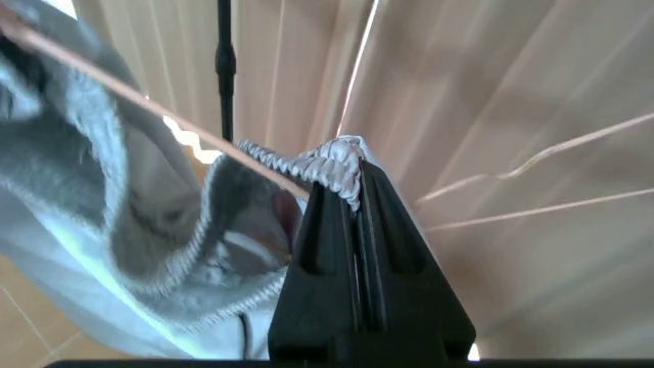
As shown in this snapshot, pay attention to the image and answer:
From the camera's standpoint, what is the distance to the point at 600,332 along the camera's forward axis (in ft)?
2.328

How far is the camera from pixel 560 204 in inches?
22.29

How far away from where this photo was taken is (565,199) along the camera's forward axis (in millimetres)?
556

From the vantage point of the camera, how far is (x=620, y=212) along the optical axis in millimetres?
514
